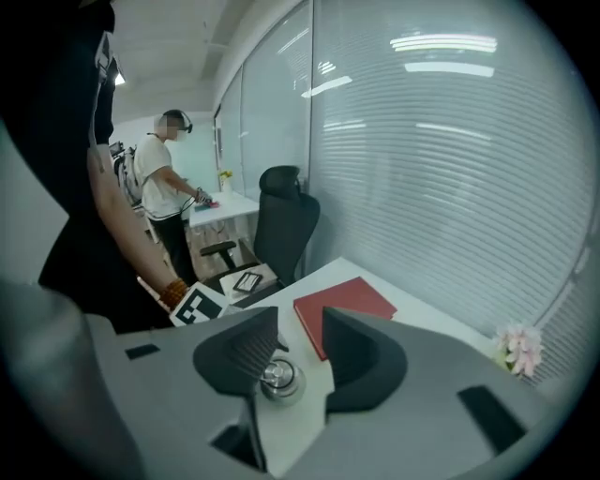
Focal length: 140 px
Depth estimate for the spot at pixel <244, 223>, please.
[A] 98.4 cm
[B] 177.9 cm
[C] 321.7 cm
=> B
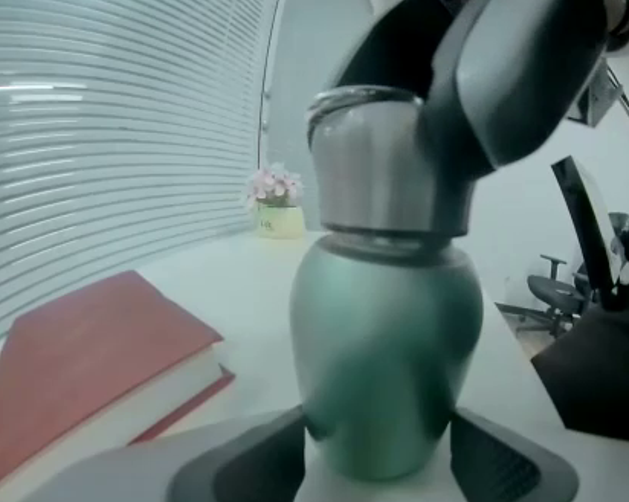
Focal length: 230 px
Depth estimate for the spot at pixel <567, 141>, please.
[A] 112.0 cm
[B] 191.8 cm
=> A
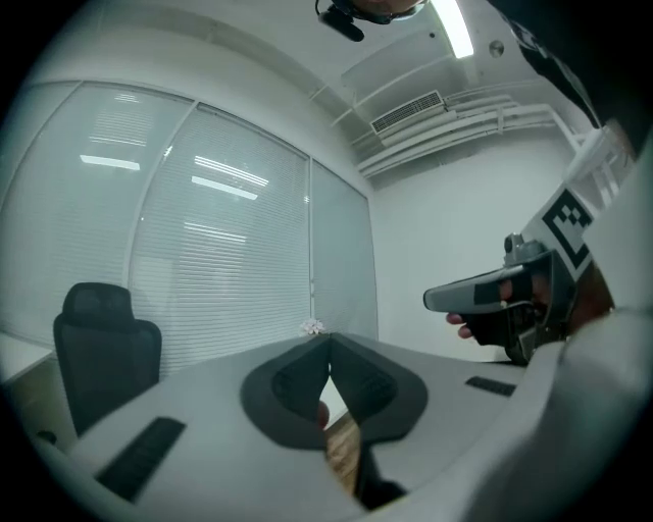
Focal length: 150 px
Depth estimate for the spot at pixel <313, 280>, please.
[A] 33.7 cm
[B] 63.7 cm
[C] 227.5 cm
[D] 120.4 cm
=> D
